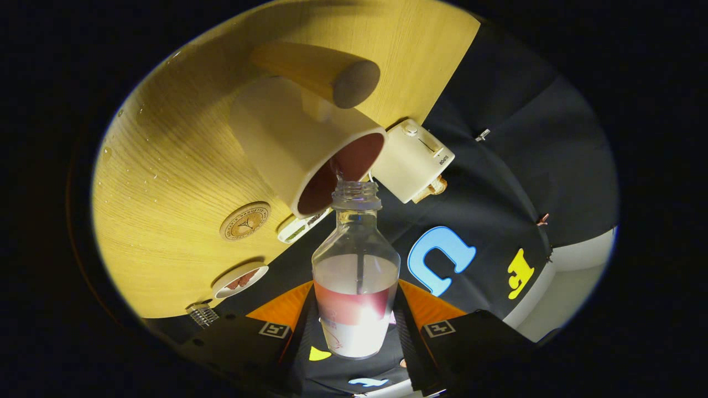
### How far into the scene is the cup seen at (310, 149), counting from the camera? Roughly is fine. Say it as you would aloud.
Eighty millimetres

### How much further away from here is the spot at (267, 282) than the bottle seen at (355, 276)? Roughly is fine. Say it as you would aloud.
Five hundred two millimetres

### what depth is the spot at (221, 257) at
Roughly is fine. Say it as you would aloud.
Two hundred thirty-eight millimetres

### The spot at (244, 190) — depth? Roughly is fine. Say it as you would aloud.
Two hundred three millimetres

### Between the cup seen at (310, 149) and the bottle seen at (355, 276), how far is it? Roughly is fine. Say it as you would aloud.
Eighty-two millimetres

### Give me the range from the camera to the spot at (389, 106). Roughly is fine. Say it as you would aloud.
Three hundred thirty-one millimetres

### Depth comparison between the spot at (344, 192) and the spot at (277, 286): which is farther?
The spot at (277, 286)

